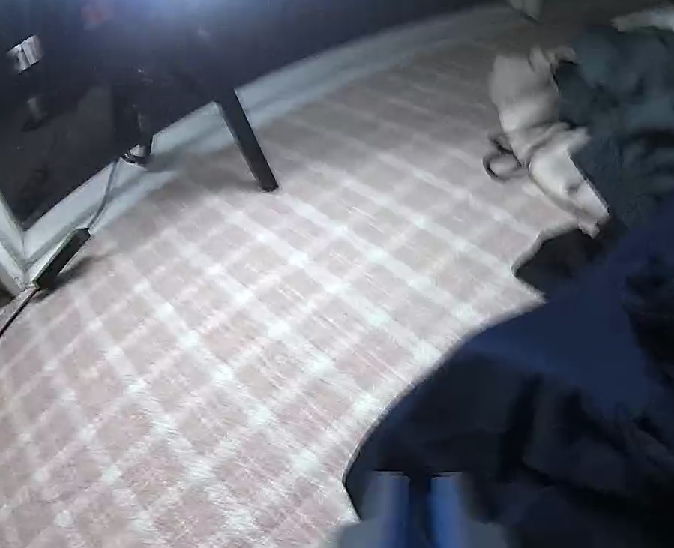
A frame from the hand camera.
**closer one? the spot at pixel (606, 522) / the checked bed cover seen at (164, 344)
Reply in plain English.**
The spot at pixel (606, 522), by the look of it.

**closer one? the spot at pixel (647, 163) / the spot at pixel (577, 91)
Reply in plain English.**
The spot at pixel (647, 163), by the look of it.

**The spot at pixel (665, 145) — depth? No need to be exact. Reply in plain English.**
Close to 27 centimeters.

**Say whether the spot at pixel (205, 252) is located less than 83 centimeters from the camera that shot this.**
yes

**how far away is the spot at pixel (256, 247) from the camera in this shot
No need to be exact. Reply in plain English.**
That's 35 centimeters.

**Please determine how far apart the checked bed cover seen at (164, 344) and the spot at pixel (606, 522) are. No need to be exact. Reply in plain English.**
~29 centimeters

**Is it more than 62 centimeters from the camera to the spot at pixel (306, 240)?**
no

